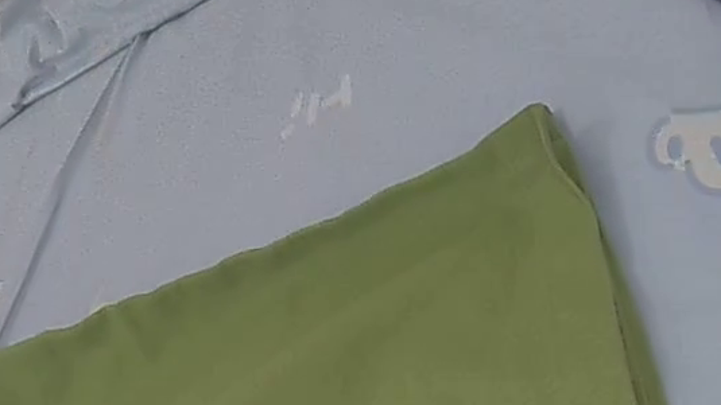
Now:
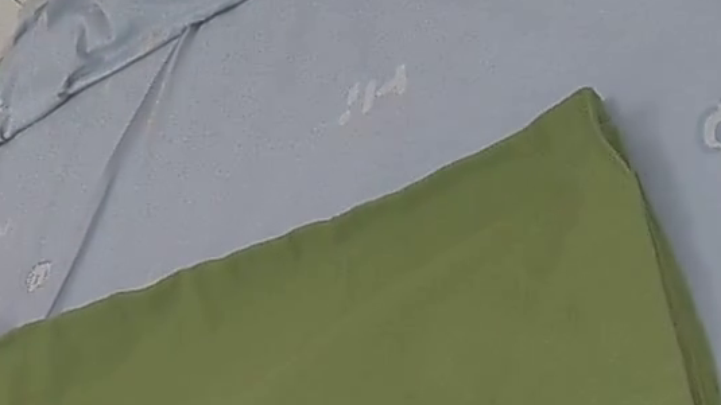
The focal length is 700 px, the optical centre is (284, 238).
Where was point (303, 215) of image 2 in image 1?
[245, 237]
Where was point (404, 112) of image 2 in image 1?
[347, 126]
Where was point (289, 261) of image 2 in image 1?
[226, 288]
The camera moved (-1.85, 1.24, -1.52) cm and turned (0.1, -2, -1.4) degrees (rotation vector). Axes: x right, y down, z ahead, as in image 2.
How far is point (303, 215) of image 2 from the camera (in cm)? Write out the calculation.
Same point in image 1: (245, 237)
Lens distortion: small
Corrected for the turn = (245, 237) rotated by (-0.1, 2, 1.4) degrees = (269, 238)
Disparity in x = 269 - 303 = -34 px
Pixels from centre = 269 - 284 = -15 px
Depth = (focal length · move right - pixels from centre · move ahead) / disparity = (700 · (-1.85) - (-15) · (-1.52)) / (-34) = (-1295 - 22.8) / (-34) = -1317.8 / (-34) = 38.8 cm
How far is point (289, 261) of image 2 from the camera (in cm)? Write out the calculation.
Same point in image 1: (226, 288)
Lens distortion: small
Corrected for the turn = (226, 288) rotated by (-0.1, 2, 1.4) degrees = (249, 288)
Disparity in x = 249 - 289 = -40 px
Pixels from centre = 249 - 284 = -35 px
Depth = (focal length · move right - pixels from centre · move ahead) / disparity = (700 · (-1.85) - (-35) · (-1.52)) / (-40) = (-1295 - 53.2) / (-40) = -1348.2 / (-40) = 33.7 cm
